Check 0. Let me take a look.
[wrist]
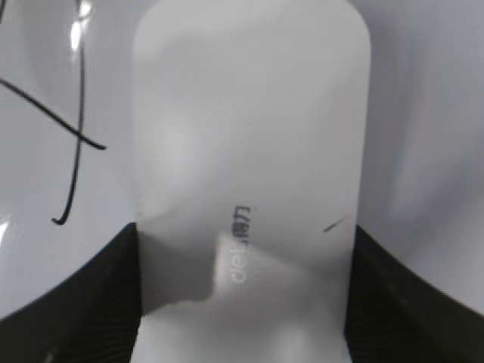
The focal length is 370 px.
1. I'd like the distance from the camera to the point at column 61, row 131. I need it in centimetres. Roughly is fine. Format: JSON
{"value_cm": 13}
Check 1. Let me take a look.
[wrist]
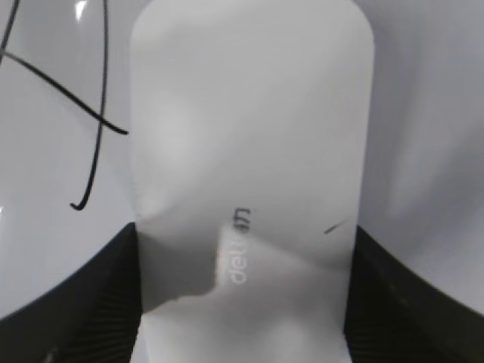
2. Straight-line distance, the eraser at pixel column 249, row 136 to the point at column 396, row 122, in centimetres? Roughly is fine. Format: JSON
{"value_cm": 6}
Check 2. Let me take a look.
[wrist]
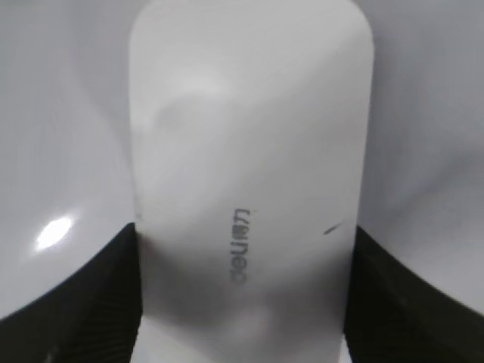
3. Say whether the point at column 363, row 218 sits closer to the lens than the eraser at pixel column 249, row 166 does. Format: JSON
{"value": false}
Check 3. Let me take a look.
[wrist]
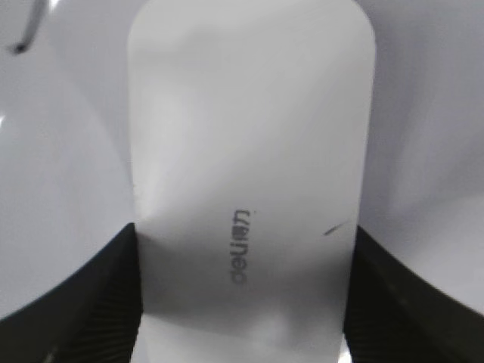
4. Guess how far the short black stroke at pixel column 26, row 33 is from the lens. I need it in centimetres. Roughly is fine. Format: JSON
{"value_cm": 12}
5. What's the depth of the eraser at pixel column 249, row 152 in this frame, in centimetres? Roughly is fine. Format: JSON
{"value_cm": 9}
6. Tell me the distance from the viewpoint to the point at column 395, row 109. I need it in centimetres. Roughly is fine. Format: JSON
{"value_cm": 12}
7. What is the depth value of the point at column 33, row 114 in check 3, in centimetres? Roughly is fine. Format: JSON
{"value_cm": 13}
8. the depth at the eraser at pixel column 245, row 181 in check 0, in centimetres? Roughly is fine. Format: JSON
{"value_cm": 9}
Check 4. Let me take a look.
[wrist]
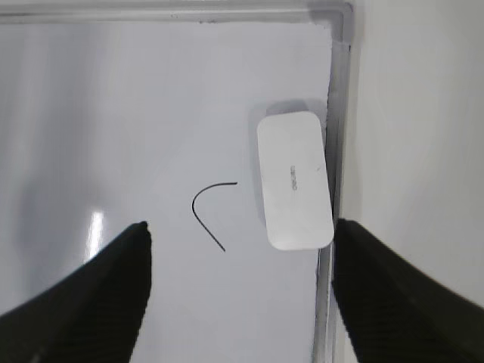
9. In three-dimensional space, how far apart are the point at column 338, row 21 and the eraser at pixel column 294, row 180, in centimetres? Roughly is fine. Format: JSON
{"value_cm": 17}
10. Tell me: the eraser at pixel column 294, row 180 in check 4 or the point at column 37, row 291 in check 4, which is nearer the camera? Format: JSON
{"value": "eraser at pixel column 294, row 180 in check 4"}
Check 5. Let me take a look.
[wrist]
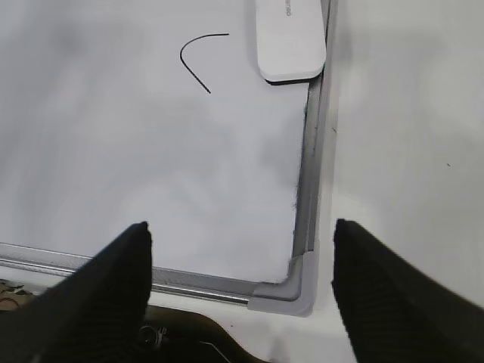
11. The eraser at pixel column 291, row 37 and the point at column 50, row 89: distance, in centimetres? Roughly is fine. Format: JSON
{"value_cm": 25}
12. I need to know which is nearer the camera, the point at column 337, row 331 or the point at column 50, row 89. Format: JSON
{"value": "point at column 337, row 331"}
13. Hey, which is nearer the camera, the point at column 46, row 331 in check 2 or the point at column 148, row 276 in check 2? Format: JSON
{"value": "point at column 46, row 331 in check 2"}
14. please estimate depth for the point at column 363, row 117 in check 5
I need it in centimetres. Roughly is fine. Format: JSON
{"value_cm": 34}
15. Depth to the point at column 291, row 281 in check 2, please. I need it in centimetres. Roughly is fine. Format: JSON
{"value_cm": 10}
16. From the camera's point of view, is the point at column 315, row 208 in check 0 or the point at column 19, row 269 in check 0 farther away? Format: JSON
{"value": "point at column 19, row 269 in check 0"}
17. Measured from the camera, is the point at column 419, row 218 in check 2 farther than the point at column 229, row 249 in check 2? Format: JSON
{"value": true}
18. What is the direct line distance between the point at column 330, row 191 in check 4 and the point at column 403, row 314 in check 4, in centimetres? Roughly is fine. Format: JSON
{"value_cm": 30}
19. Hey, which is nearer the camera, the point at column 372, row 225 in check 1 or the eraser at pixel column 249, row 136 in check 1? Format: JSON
{"value": "eraser at pixel column 249, row 136 in check 1"}
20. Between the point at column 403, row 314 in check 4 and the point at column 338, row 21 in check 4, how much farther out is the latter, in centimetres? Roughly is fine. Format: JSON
{"value_cm": 31}
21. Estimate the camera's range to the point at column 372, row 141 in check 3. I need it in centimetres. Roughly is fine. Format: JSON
{"value_cm": 13}
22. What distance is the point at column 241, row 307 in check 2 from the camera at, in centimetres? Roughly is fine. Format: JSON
{"value_cm": 10}
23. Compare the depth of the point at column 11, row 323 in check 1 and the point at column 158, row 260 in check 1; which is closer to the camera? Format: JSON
{"value": "point at column 11, row 323 in check 1"}
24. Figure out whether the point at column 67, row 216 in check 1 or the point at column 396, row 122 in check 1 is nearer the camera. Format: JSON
{"value": "point at column 396, row 122 in check 1"}
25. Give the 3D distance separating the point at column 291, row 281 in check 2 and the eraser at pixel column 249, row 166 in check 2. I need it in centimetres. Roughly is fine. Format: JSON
{"value_cm": 3}
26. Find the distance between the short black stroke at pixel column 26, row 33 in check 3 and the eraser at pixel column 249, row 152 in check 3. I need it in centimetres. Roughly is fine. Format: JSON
{"value_cm": 9}
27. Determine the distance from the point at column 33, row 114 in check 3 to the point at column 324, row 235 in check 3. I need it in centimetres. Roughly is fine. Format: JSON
{"value_cm": 11}
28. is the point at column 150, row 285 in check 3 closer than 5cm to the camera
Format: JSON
{"value": false}
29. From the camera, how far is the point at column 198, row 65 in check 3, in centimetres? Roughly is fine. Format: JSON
{"value_cm": 9}
